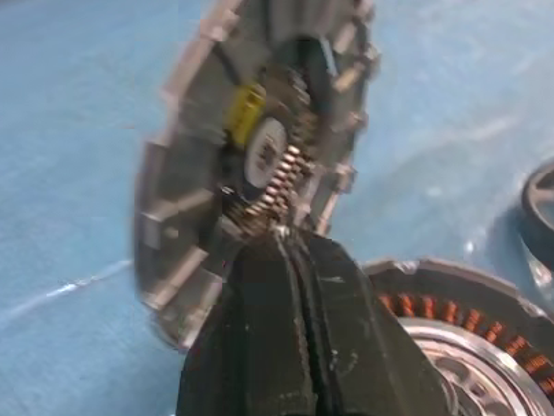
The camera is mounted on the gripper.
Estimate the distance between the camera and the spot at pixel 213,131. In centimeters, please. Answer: 10.0 centimetres
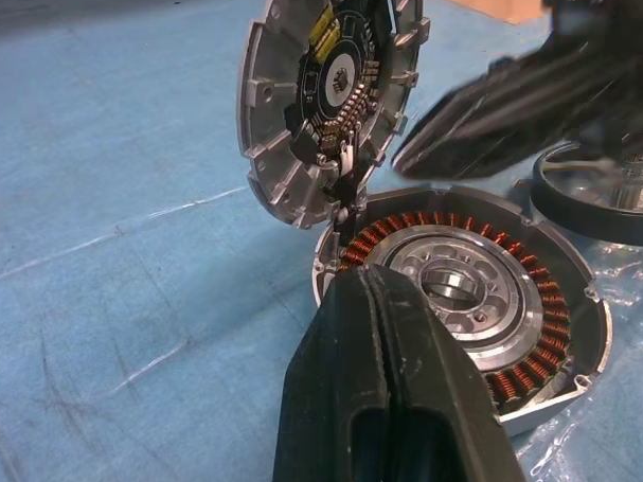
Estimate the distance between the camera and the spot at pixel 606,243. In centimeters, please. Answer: 19.5 centimetres
